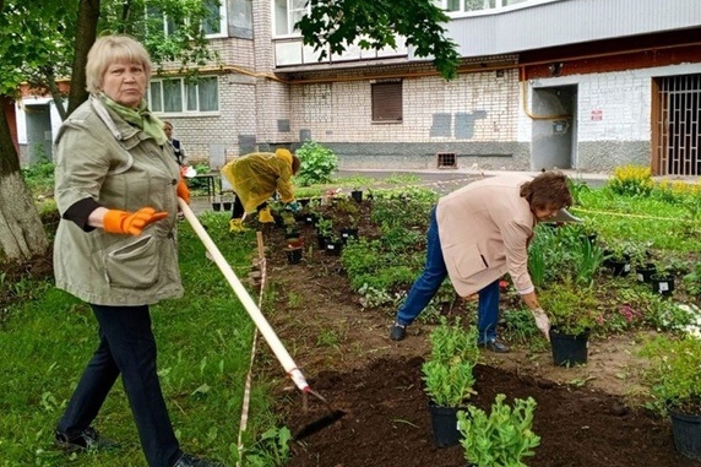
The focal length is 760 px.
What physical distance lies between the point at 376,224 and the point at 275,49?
15.6 m

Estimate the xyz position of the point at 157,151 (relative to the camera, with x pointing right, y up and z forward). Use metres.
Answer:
(-0.78, 0.33, 3.12)

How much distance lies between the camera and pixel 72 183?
2793 mm

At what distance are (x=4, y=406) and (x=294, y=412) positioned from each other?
5.65 feet

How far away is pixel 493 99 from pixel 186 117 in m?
9.67

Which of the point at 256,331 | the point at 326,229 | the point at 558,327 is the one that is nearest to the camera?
the point at 558,327

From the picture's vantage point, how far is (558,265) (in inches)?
232

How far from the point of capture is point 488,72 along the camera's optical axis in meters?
20.1

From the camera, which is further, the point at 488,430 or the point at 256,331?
the point at 256,331

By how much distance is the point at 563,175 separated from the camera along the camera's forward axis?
4.05m

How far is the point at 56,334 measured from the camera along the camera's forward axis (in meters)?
5.37

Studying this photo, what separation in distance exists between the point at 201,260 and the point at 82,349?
2.71 m

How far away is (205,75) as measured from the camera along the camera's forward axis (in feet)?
75.8

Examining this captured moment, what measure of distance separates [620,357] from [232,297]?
3.25 meters

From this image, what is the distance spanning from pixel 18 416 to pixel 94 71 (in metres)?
2.05

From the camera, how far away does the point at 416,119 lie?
21.7 metres

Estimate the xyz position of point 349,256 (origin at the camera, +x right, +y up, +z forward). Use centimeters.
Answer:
(0, -22, 709)

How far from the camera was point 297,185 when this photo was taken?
54.7 feet

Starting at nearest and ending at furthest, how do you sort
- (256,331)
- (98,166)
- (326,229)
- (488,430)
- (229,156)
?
(488,430)
(98,166)
(256,331)
(326,229)
(229,156)

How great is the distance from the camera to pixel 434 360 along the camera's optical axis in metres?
3.36

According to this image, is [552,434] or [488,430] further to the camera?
[552,434]

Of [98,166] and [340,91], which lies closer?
[98,166]

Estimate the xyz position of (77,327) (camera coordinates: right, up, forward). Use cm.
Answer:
(-195, -68, 551)
